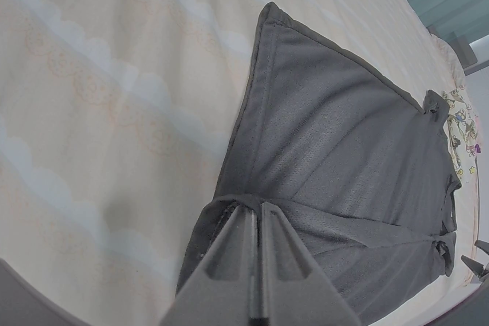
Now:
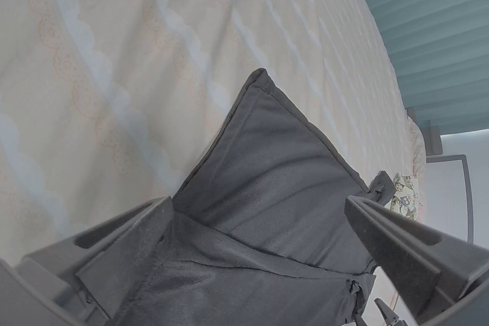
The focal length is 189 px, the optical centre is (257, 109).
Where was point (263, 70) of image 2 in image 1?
[272, 4]
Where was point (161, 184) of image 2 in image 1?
[204, 151]
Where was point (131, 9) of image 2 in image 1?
out of view
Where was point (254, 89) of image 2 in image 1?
[269, 25]
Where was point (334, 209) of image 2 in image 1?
[397, 138]
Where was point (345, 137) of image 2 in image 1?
[381, 60]
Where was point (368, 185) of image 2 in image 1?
[422, 105]
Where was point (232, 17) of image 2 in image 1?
out of view
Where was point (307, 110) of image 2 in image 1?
[332, 39]
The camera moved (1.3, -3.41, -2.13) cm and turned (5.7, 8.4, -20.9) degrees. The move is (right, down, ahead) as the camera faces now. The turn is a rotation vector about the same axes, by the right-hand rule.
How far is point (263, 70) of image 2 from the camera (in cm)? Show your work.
Match in image 1: (272, 4)
Lens distortion: too large to triangulate
Estimated depth ≈ 19.7 cm
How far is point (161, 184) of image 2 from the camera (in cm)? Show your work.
Match in image 1: (204, 151)
Lens distortion: too large to triangulate
Estimated depth ≈ 12.2 cm
